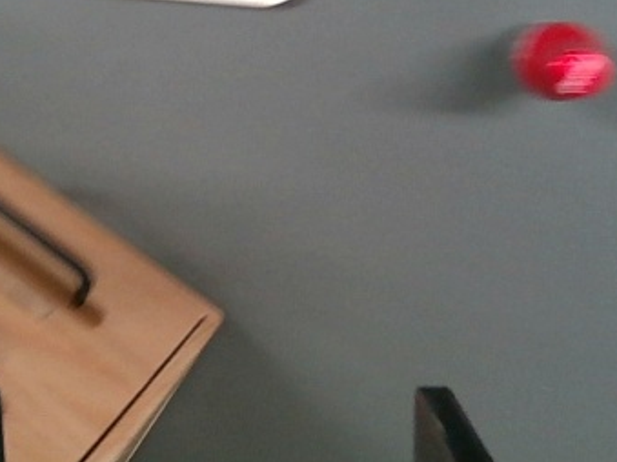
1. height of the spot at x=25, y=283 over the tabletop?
0.150 metres.
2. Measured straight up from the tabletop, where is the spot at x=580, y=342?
0.000 metres.
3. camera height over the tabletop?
0.612 metres.
